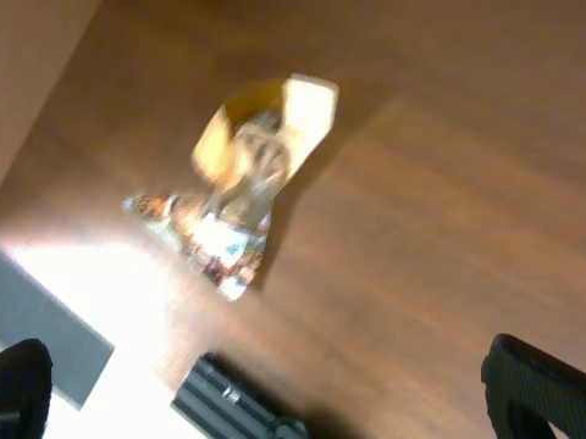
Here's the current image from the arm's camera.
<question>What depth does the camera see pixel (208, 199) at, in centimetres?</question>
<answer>37 centimetres</answer>
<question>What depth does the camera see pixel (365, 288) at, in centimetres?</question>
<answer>38 centimetres</answer>
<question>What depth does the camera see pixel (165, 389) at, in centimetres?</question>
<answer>42 centimetres</answer>
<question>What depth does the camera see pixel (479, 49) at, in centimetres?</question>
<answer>38 centimetres</answer>
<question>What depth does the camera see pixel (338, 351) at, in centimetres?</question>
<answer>38 centimetres</answer>
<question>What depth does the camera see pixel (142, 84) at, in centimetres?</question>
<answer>46 centimetres</answer>
